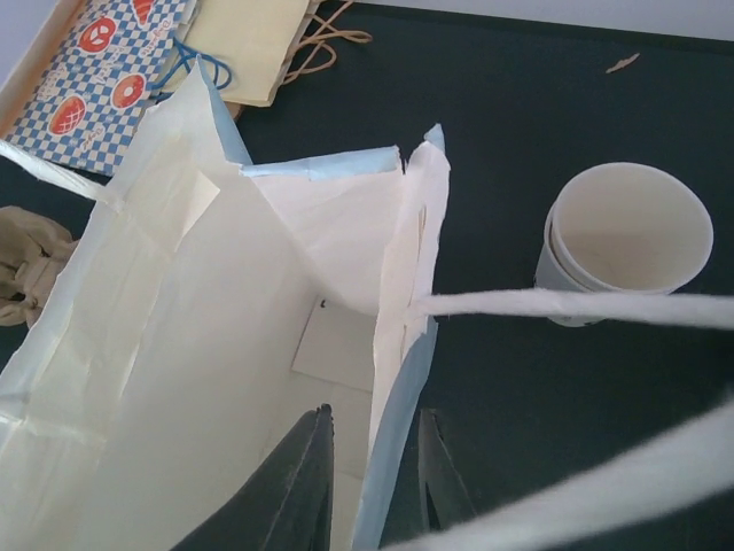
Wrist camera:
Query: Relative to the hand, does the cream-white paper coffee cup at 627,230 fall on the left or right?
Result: right
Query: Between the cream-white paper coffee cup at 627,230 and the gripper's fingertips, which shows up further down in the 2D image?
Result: the gripper's fingertips
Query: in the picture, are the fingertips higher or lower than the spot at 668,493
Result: higher
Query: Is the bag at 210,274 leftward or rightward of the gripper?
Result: left
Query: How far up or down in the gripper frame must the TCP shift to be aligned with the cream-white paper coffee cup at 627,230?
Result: 3.4 centimeters down
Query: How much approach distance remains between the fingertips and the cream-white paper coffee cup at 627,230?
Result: 22.4 centimeters
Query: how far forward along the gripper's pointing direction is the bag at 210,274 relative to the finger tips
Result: 11.5 centimeters
